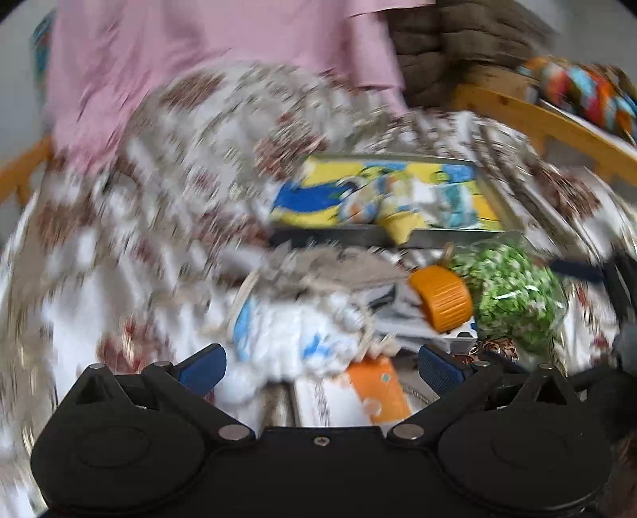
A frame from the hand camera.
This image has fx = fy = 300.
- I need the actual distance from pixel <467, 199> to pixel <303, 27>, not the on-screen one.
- 86.6 centimetres
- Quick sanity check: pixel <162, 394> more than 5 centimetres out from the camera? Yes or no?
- yes
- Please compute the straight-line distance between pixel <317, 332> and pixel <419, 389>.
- 11.0 centimetres
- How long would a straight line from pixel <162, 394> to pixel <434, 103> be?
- 90.1 centimetres
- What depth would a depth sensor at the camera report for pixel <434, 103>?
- 70.7 centimetres
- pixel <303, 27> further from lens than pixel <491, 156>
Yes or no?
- yes
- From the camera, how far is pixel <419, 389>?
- 23.5 centimetres
